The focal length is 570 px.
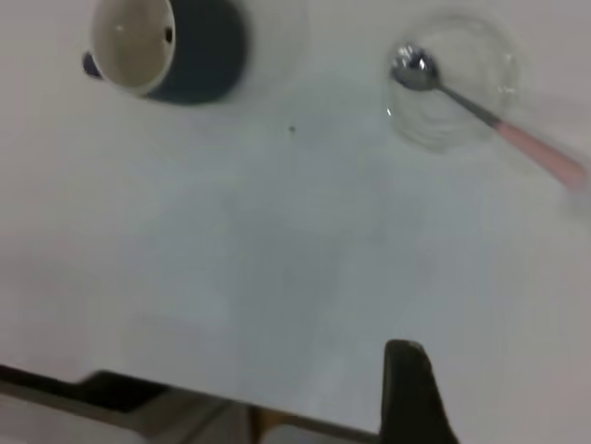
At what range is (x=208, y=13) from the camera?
0.411 meters

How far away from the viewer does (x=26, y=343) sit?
66.6 centimetres

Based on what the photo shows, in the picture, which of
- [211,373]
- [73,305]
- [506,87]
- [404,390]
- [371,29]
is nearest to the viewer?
[404,390]

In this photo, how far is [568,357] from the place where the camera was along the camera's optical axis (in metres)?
0.388

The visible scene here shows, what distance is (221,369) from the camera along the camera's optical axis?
53.4 centimetres

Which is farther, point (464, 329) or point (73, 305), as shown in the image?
point (73, 305)

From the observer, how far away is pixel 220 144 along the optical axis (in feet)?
1.610

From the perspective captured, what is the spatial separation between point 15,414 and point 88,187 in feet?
1.355

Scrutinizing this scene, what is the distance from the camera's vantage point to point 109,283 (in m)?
0.584

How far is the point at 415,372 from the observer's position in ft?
0.352

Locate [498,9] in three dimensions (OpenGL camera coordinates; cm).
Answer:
(13.2, 13.8, -37.6)

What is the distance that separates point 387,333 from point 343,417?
8.8 cm

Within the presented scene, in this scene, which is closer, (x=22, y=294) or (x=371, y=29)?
(x=371, y=29)

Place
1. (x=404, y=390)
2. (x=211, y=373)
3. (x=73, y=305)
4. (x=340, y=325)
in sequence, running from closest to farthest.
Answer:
(x=404, y=390), (x=340, y=325), (x=211, y=373), (x=73, y=305)

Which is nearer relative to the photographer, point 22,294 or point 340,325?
point 340,325

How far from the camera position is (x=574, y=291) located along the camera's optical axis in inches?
14.96

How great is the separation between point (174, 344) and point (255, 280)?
0.121m

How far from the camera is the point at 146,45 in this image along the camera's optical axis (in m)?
0.414

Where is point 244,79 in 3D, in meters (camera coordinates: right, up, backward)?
(-0.042, 0.117, -0.469)

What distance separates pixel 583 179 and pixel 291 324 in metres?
0.250

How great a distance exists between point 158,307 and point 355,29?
1.042ft

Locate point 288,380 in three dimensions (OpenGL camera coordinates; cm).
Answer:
(-0.6, -13.9, -50.0)

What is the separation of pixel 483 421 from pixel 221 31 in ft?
1.132
